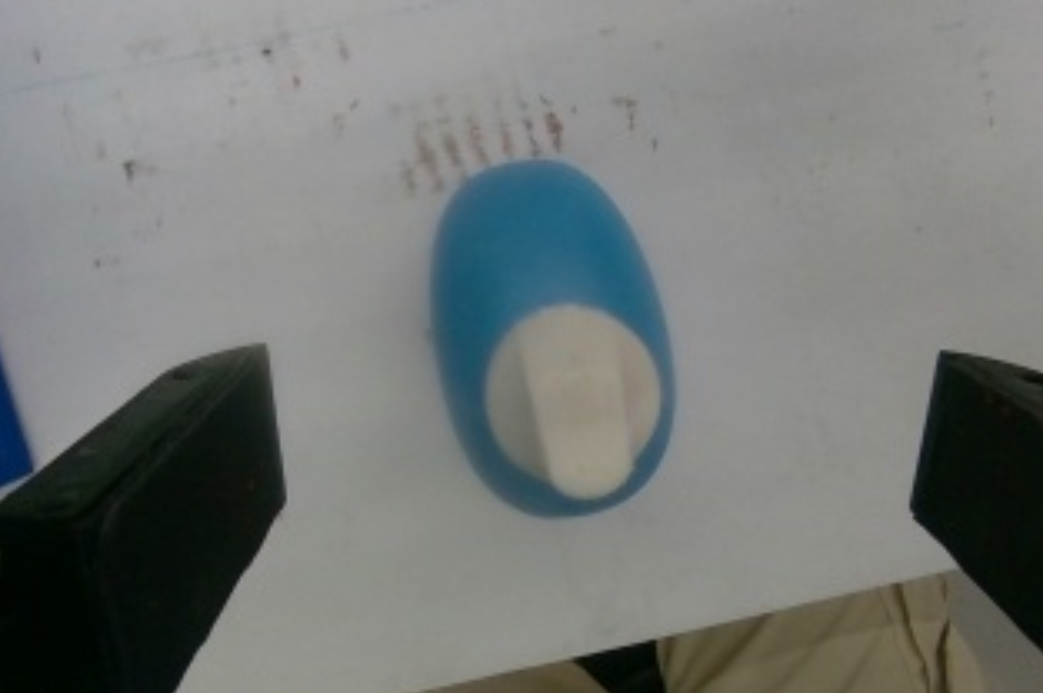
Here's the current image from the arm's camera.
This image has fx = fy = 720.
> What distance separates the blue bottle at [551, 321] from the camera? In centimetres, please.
13.4 cm.
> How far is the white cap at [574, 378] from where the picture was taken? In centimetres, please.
12.7 cm.
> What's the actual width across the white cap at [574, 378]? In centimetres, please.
3.2 cm.
